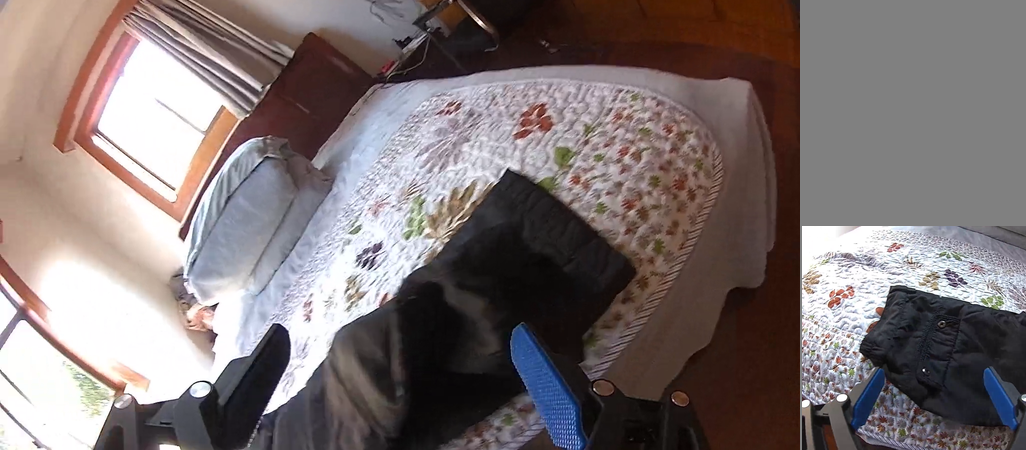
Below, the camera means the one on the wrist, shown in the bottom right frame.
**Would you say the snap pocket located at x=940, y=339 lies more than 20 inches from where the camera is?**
No

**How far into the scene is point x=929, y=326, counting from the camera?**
22.7 centimeters

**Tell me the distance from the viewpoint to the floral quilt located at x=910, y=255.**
44.7 centimeters

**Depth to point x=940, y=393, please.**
18.5 centimeters

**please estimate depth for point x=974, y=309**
24.2 centimeters

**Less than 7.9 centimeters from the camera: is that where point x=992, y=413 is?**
No

